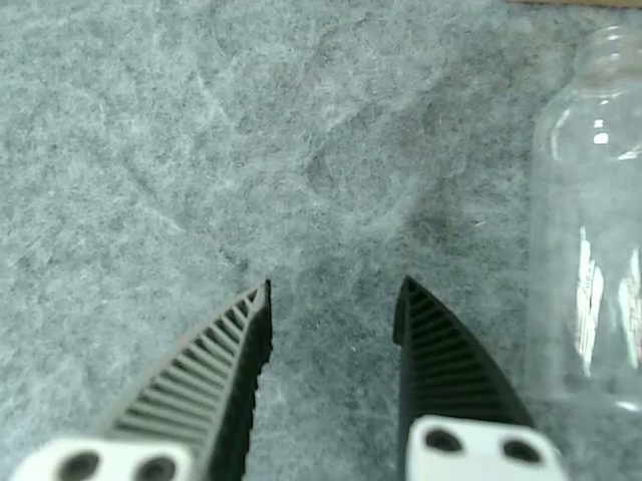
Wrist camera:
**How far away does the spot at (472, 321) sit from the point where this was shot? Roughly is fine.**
Estimated at 5in.

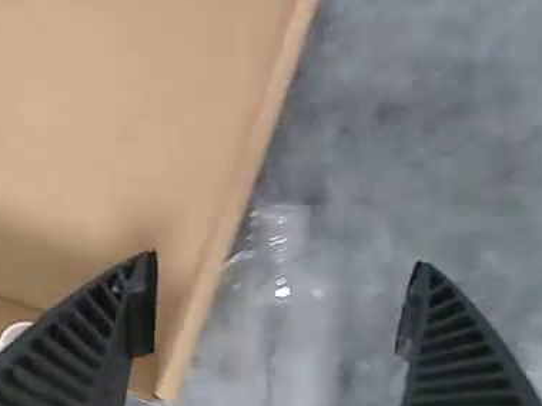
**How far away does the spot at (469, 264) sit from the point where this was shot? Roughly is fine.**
Estimated at 10in.

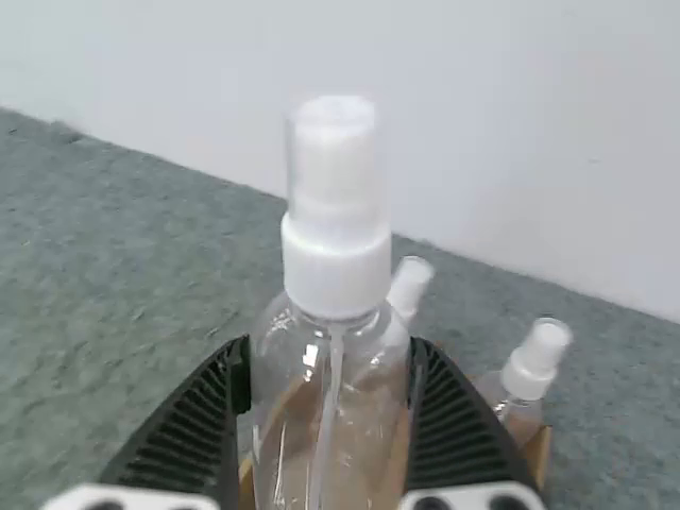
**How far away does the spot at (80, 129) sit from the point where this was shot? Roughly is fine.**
Estimated at 25in.

